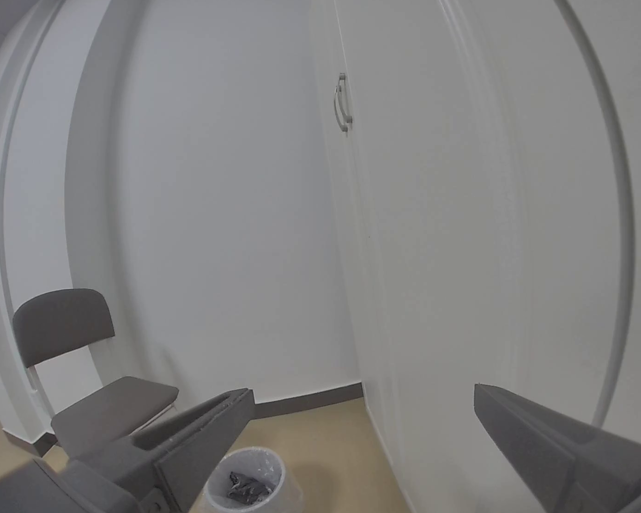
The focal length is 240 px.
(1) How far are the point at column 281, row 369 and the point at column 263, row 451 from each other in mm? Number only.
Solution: 496
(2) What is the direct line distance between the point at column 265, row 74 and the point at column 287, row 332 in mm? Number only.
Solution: 1196
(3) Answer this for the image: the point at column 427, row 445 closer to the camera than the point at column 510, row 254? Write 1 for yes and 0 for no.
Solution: 0
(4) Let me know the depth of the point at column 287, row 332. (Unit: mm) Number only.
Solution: 1043
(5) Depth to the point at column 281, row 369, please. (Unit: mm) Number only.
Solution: 1048
